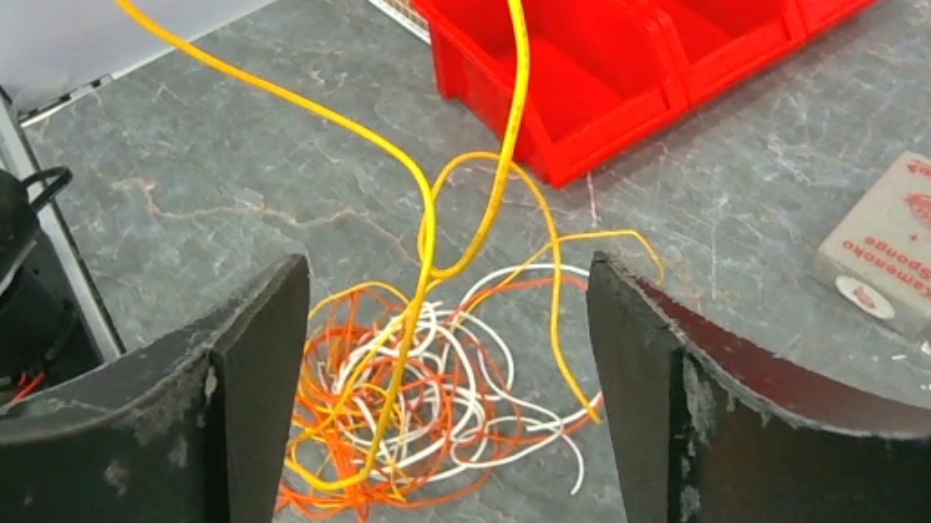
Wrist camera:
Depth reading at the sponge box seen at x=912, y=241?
41.0 cm.
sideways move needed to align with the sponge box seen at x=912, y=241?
27.2 cm right, roughly.
